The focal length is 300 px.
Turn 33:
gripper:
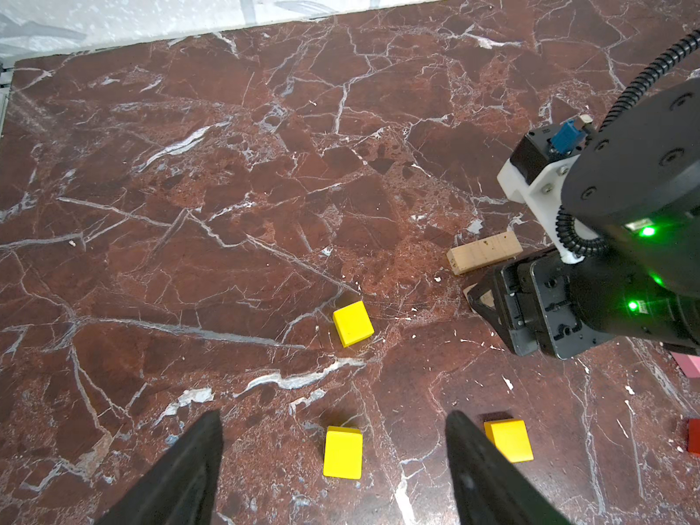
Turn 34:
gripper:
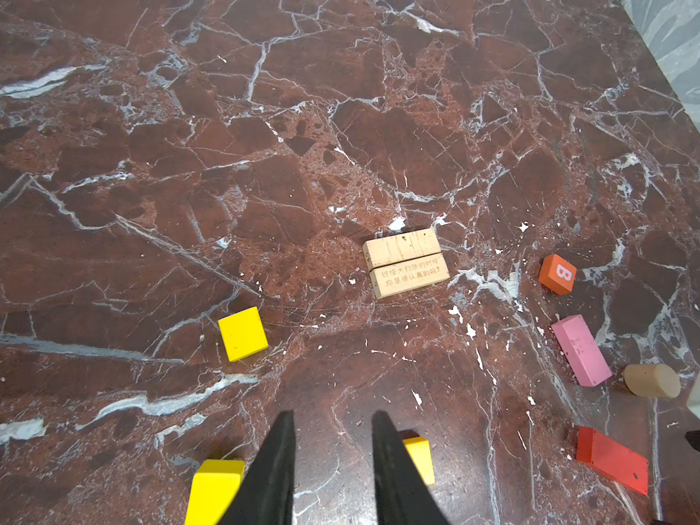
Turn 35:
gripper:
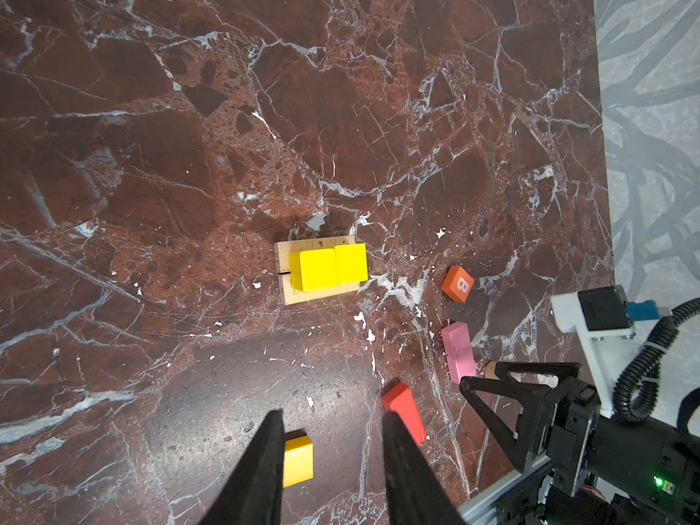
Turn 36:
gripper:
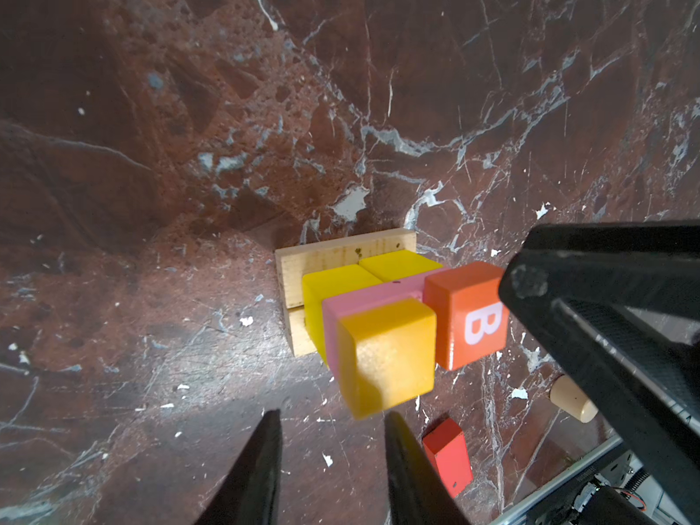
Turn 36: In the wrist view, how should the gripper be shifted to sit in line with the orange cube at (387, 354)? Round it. Right 1 in and up 1 in.
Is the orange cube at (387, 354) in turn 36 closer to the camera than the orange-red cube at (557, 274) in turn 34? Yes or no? Yes.
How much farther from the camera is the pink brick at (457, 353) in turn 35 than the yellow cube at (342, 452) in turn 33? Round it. 4 in.
